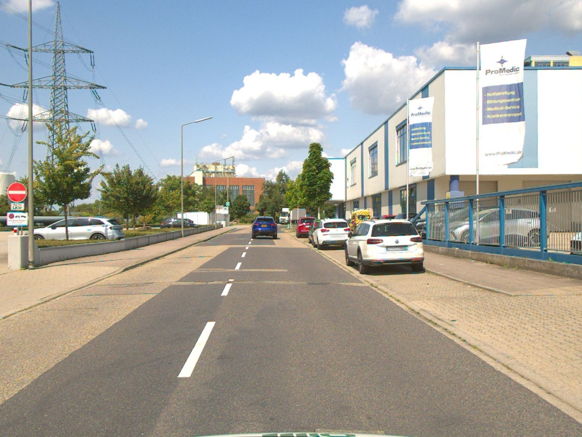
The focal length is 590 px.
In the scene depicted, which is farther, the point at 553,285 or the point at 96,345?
the point at 553,285

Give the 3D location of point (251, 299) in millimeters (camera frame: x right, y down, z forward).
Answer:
(-746, 1449, 10994)

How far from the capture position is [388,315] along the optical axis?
9.48 meters

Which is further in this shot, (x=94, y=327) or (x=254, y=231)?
(x=254, y=231)

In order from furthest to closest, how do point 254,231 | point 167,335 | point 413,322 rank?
point 254,231
point 413,322
point 167,335

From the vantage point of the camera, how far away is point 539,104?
38490 mm

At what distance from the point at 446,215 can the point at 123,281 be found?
12816 millimetres

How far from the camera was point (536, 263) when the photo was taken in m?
14.5

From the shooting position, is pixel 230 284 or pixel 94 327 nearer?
pixel 94 327

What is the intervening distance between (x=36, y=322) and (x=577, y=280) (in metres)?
10.4

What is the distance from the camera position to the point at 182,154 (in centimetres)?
4558

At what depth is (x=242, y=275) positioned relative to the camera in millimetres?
15512

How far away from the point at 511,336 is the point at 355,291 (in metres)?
4.93

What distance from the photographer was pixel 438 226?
23657 millimetres

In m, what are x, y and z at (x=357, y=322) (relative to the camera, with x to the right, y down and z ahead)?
(0.99, 1.47, 8.74)

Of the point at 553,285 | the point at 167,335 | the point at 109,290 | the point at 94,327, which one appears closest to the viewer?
the point at 167,335

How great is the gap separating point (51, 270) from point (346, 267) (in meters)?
9.12

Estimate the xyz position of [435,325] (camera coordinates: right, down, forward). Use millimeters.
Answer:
(2157, 1522, 8829)

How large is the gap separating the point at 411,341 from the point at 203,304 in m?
4.26

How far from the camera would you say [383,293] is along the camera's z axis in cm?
1250

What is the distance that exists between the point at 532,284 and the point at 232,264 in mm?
9804

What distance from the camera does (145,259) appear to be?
21.9 m

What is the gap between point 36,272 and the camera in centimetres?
1653
